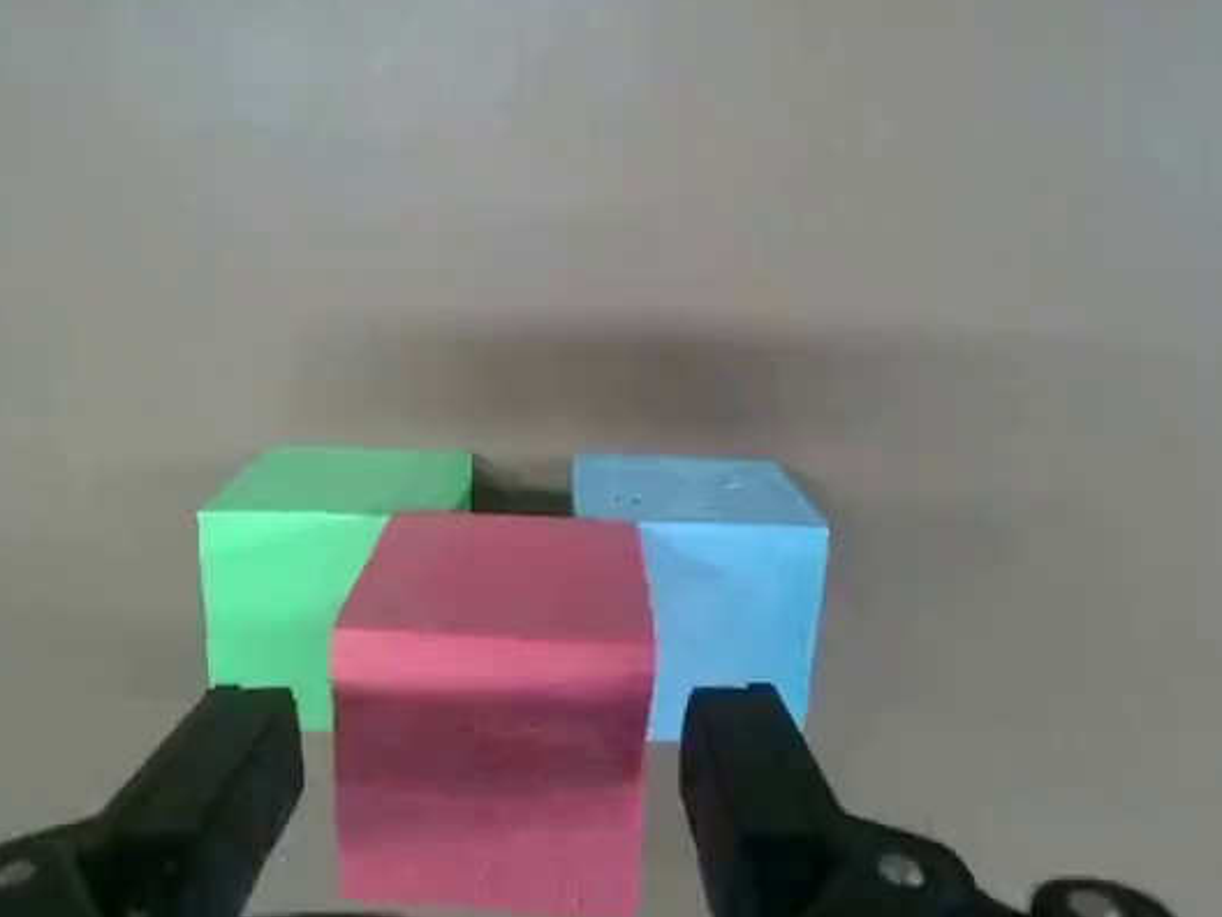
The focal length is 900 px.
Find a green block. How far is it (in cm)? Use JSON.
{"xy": [288, 533], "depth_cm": 21.8}
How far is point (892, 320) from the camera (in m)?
0.261
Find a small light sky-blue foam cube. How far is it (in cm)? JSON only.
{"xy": [737, 543], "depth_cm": 21.8}
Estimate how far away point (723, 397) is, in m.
0.267
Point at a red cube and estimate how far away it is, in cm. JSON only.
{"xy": [494, 647], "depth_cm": 16.1}
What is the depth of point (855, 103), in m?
0.246
